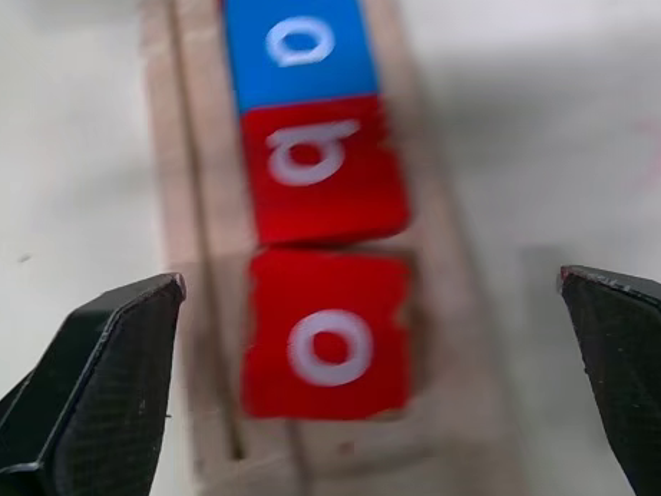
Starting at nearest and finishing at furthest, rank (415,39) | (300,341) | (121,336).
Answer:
(121,336), (300,341), (415,39)

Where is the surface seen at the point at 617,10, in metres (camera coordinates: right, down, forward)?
(0.079, -0.065, 0.155)

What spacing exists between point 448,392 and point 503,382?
1.2 cm

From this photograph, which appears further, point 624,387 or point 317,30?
point 317,30

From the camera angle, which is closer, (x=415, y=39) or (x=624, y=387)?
(x=624, y=387)

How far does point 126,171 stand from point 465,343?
0.09m

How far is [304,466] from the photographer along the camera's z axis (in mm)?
110

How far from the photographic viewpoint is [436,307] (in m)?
0.12

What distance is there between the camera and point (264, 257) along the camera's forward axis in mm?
111

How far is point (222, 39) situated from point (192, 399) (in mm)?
81

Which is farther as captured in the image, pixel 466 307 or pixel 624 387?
pixel 466 307

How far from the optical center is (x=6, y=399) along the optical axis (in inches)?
2.44

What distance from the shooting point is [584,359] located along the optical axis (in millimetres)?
94

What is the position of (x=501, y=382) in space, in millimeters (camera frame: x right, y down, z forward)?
(35, 28, 118)

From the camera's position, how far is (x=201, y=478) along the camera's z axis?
109mm

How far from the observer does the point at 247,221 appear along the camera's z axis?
11.9cm

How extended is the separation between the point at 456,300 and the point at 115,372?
76 millimetres

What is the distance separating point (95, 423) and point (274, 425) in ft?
0.18

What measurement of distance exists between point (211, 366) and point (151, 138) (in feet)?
0.19

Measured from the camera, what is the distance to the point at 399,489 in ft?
0.36

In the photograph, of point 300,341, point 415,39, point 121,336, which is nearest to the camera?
point 121,336

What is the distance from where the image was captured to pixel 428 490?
110mm

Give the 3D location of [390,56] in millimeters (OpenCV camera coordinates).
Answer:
(15, -48, 143)
